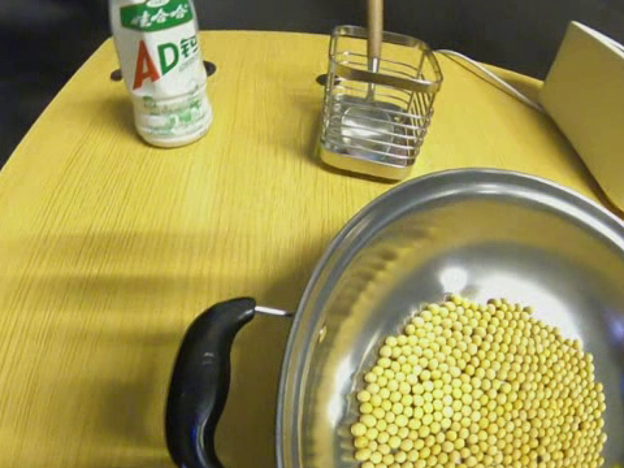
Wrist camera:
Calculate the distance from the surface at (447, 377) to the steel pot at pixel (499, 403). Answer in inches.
1.6

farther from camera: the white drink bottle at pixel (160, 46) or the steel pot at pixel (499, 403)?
white drink bottle

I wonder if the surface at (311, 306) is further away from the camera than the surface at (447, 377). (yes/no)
No.

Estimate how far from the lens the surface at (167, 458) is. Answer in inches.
6.6

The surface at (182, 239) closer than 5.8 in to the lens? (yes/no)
No.

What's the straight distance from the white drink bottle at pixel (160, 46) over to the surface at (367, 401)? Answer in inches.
11.0

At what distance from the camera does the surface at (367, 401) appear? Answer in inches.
7.9

